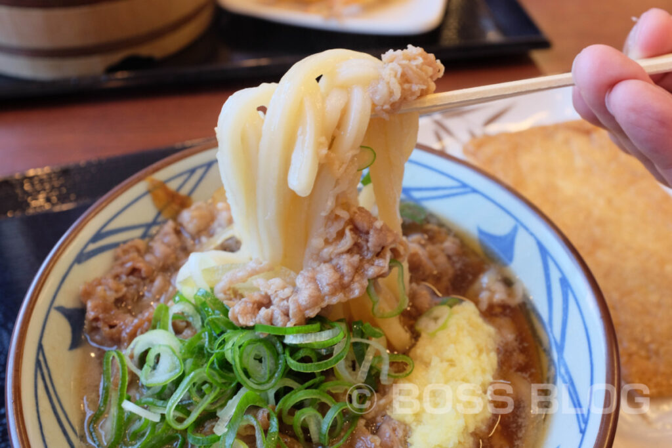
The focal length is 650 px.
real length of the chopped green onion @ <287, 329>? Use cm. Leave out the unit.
1.9

